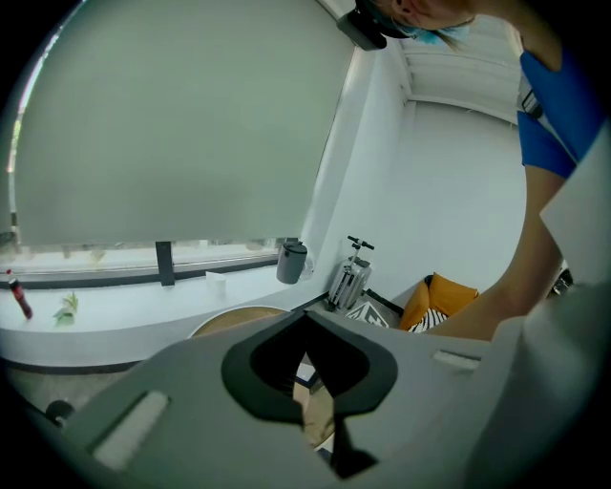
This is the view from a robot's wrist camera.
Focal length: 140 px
Prompt: The spot at <385, 185> to the suitcase at <351, 276>, how far?
Response: About 1224 mm, straight-line.

Prompt: From this vantage point, how far off is the suitcase at <351, 276>?
Response: Somewhere near 1296 mm.

Prompt: the spot at <324, 157> or the spot at <269, 171> nearer to camera
Response: I'd say the spot at <269, 171>.

